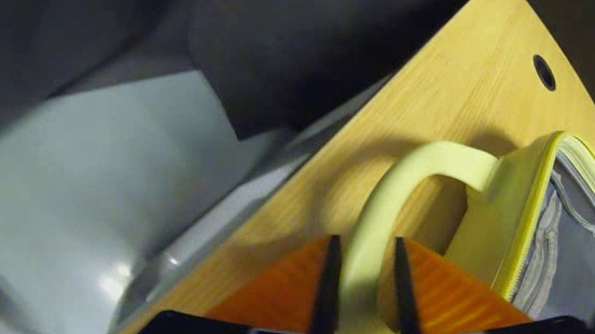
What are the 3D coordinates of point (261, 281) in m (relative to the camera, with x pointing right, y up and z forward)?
(-0.014, -0.045, 0.112)

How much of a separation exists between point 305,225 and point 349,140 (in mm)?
60

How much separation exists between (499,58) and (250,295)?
0.340 metres

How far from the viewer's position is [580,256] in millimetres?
210

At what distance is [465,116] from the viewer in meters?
0.244

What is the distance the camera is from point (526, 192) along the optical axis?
14.6 cm

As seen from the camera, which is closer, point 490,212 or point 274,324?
point 274,324

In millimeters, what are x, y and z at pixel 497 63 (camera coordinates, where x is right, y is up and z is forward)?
(201, 114, 290)

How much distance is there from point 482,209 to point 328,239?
0.096 m

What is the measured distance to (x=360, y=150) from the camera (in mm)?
193

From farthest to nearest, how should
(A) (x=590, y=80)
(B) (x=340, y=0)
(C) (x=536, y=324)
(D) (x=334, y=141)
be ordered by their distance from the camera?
1. (B) (x=340, y=0)
2. (A) (x=590, y=80)
3. (D) (x=334, y=141)
4. (C) (x=536, y=324)

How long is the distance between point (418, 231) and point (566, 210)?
0.143 m

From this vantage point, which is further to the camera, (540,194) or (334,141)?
(334,141)

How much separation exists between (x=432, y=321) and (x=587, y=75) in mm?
549

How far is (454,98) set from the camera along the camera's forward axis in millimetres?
245

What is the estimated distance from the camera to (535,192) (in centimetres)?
14.2

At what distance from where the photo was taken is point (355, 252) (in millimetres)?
131

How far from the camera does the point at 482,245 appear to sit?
0.155m

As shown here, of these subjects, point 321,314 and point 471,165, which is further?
point 471,165

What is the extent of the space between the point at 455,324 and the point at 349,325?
0.159ft

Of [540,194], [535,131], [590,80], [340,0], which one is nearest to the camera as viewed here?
[540,194]

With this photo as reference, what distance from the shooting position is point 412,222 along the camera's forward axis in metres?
0.190

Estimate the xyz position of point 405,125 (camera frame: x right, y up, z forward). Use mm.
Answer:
(70, 30, 213)
